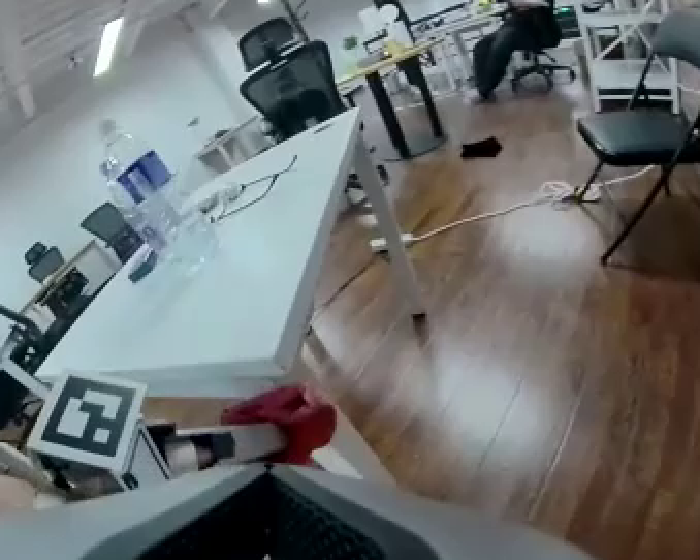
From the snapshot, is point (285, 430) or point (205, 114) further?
point (205, 114)

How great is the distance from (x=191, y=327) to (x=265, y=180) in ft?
1.331

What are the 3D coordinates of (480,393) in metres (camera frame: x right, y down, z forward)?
(0.405, 0.332, 0.911)

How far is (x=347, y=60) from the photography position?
87.86 inches

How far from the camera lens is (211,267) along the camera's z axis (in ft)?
1.264

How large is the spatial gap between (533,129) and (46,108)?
524.9cm

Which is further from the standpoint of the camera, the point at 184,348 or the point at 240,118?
the point at 240,118

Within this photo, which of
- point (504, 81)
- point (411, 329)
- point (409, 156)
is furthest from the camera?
point (504, 81)

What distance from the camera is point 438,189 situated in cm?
192.4

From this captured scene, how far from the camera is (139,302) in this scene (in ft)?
1.350

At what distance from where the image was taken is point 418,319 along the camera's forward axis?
3.983 ft

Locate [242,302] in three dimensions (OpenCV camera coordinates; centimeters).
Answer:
(-10.1, 2.1, 28.3)

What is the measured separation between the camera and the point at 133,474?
0.452 feet

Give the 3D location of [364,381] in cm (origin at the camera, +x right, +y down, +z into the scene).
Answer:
(5.9, 35.5, 107.8)

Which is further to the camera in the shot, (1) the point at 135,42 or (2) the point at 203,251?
(1) the point at 135,42

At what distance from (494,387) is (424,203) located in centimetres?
121.0

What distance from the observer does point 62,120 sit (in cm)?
280.2

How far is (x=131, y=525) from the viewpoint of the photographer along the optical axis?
47 mm

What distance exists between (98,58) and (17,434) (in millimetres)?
3895

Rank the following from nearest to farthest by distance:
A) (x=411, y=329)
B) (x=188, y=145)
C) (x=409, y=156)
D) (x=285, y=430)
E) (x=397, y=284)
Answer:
1. (x=285, y=430)
2. (x=411, y=329)
3. (x=397, y=284)
4. (x=409, y=156)
5. (x=188, y=145)

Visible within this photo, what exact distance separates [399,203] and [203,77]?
4504 millimetres

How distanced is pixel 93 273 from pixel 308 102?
339.9cm

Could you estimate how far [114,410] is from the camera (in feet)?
0.509
